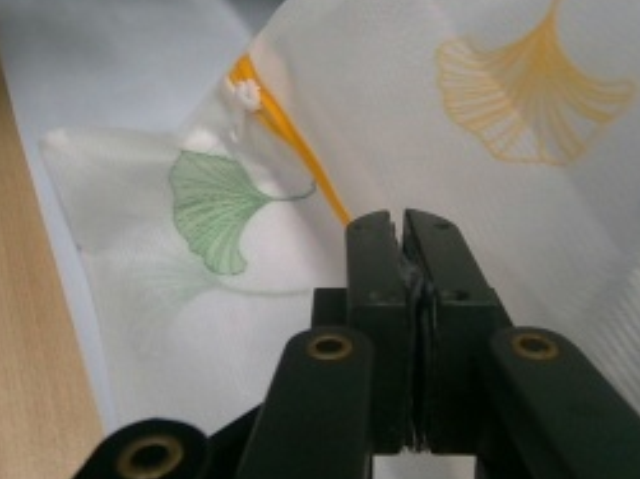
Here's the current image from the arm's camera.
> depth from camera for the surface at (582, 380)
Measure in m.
Approx. 0.062 m
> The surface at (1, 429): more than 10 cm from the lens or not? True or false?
True
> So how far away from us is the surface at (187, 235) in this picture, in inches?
Approx. 7.3 in
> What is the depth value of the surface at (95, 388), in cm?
Approx. 16.3 cm
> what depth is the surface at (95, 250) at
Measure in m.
Approx. 0.187 m
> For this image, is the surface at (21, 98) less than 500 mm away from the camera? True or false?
True
